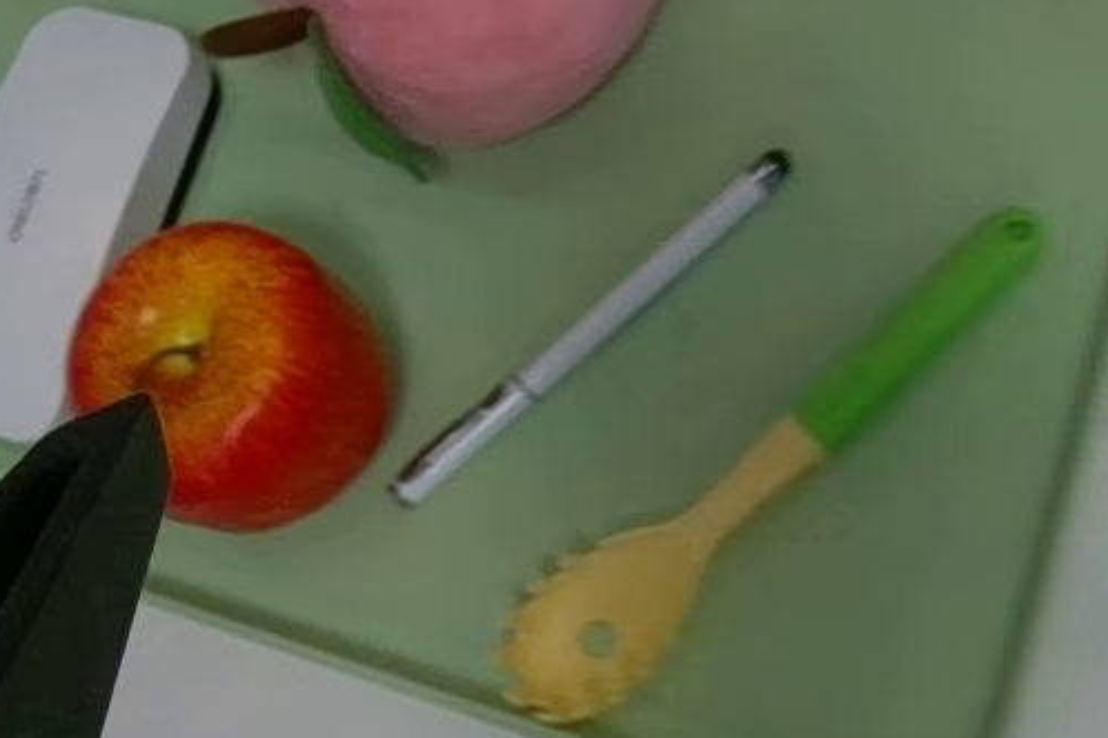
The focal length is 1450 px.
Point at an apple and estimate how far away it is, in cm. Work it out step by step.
Pixel: (232, 370)
Endpoints: (117, 260), (346, 487)
Apparent size = √((346 − 117)² + (487 − 260)²) = 322 px
Actual size ≈ 8.1 cm
Depth = focal length × actual size / apparent size = 1450 × 8.1 / 322 = 36.5 cm
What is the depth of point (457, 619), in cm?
39.4
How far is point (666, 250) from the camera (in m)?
0.387
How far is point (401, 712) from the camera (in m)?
0.395
